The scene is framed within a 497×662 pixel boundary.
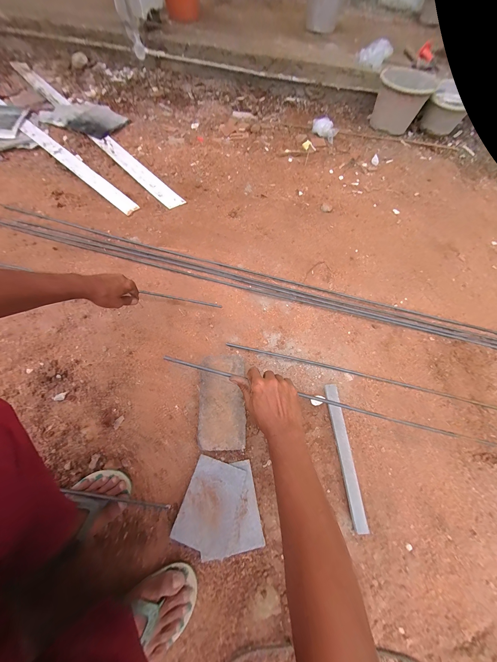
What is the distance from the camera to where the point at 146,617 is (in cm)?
38.0

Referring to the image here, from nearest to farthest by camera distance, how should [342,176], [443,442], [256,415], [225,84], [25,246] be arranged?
[256,415] → [443,442] → [25,246] → [342,176] → [225,84]

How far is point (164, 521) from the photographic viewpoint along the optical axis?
483 mm

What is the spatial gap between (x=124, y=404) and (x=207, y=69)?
1953 millimetres

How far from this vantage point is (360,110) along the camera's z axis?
1.353 meters

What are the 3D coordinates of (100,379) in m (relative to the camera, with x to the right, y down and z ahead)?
(-0.378, 0.125, 0.588)

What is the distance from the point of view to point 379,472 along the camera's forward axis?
518 millimetres

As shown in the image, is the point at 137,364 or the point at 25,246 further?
the point at 25,246

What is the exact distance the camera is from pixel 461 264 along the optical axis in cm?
82.0

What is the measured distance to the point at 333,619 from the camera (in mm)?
195

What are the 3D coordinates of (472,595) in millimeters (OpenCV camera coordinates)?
(424, 501, 436)

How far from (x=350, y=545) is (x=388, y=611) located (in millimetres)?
111

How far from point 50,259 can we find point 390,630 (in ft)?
4.203

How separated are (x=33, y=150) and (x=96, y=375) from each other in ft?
4.051

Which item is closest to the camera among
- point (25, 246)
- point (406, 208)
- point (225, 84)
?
point (25, 246)

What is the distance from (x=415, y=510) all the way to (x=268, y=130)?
159.9 centimetres

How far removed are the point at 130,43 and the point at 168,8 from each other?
409 mm

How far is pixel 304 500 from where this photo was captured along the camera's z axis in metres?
0.284

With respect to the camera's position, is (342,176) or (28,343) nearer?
(28,343)

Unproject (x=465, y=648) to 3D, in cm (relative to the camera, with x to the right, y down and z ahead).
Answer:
(38.8, 56.8, 41.1)

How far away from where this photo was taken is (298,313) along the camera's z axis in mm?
717

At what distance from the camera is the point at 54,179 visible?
1012 mm

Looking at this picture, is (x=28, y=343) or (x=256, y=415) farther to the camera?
(x=28, y=343)
